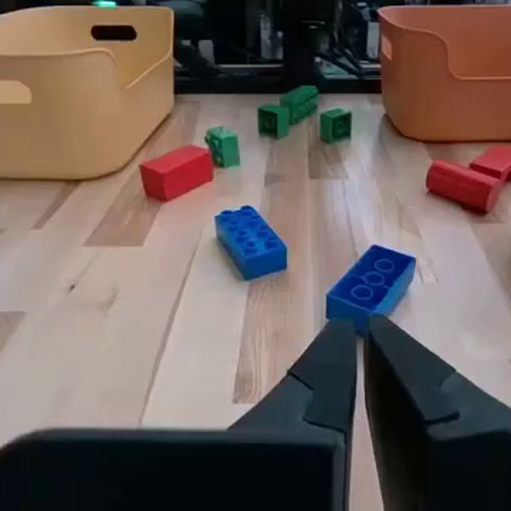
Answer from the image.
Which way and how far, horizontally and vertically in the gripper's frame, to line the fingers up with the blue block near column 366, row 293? Go 2.4 centimetres to the right and 6.2 centimetres down.
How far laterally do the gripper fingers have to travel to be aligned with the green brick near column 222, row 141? 9.7 centimetres to the left, more or less.
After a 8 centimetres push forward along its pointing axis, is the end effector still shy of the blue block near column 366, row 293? yes
